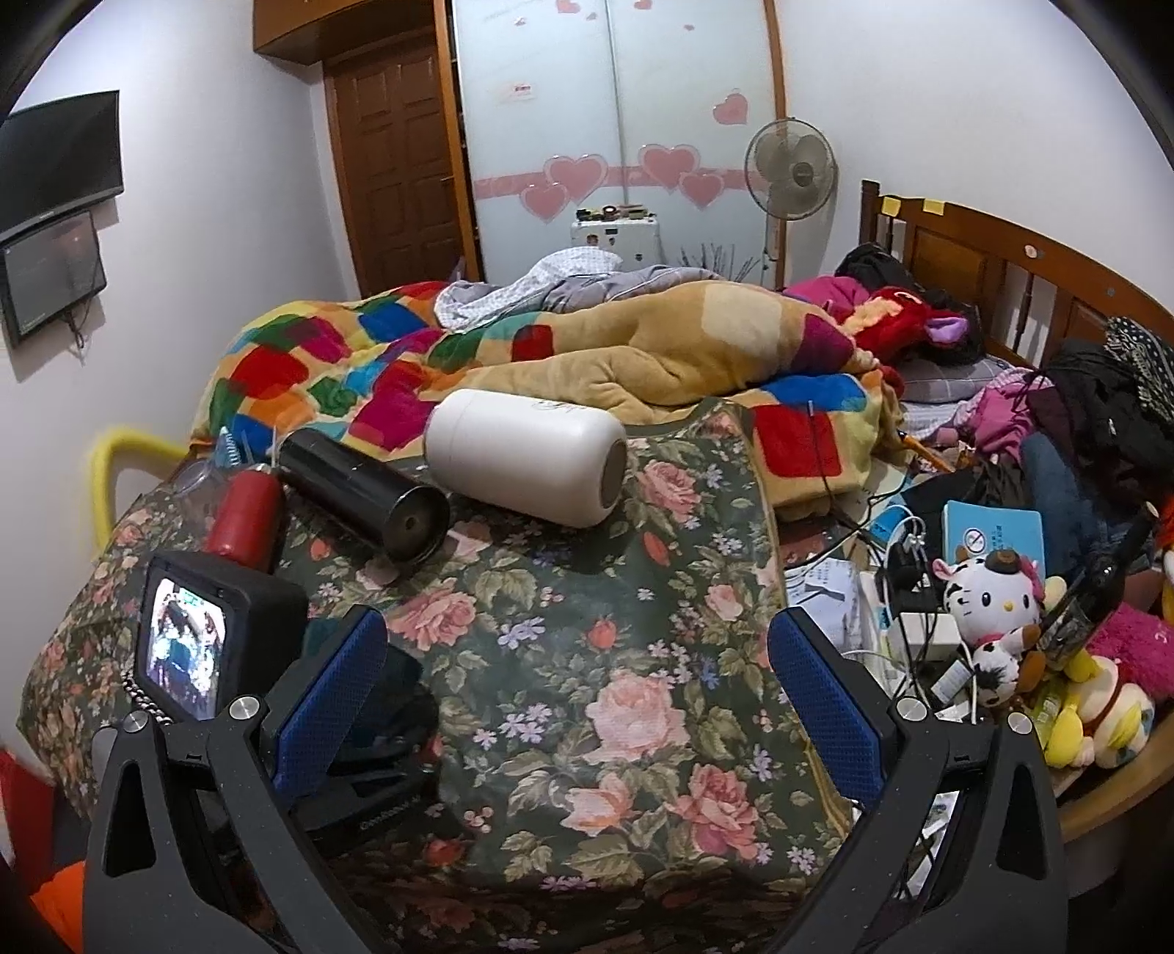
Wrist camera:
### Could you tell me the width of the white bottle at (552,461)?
It's about 7.5 centimeters across.

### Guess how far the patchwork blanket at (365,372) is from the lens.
Roughly 79.9 centimeters.

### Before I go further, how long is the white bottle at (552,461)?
Probably 14.1 centimeters.

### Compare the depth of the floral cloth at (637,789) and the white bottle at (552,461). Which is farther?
The white bottle is more distant.

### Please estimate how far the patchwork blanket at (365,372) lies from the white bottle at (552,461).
68.6 centimeters

